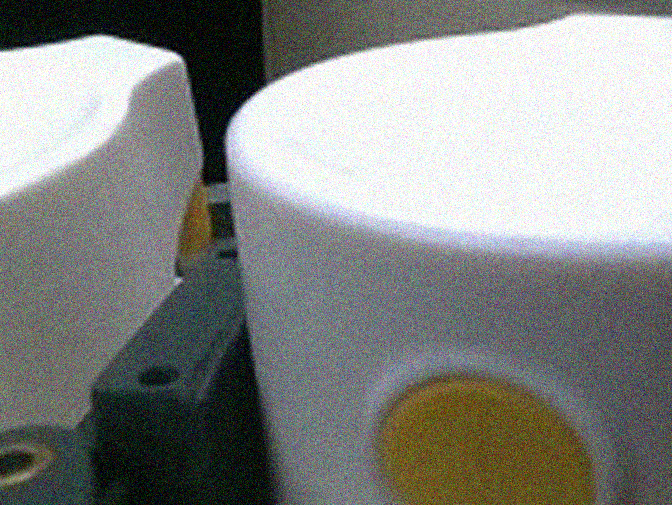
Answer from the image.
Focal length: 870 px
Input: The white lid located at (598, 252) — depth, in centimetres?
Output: 5.4 cm
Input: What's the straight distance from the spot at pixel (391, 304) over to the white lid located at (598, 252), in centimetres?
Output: 1.5 cm
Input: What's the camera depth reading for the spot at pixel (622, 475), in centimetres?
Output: 5.9 cm
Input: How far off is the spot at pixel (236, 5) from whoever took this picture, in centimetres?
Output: 143.0 cm
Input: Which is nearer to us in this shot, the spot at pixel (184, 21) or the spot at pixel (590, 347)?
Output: the spot at pixel (590, 347)
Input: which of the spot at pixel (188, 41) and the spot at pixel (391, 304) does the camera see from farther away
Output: the spot at pixel (188, 41)
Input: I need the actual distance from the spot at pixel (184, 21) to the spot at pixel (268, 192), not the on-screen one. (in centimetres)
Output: 146.6 cm
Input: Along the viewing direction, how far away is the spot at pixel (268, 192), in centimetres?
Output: 6.7 cm
